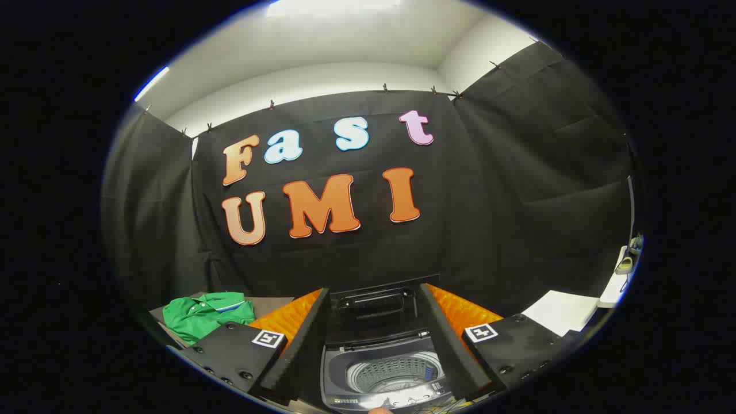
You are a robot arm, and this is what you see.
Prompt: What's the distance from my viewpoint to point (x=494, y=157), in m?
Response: Approximately 0.961 meters.

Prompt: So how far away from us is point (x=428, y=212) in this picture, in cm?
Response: Approximately 103.3 centimeters.

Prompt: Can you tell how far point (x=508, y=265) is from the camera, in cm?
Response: Approximately 93.7 centimeters.

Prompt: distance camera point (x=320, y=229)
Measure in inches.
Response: Approximately 37.1 inches.

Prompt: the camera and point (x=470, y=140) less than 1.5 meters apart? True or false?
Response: True.

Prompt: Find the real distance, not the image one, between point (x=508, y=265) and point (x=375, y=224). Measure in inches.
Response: Approximately 37.3 inches.

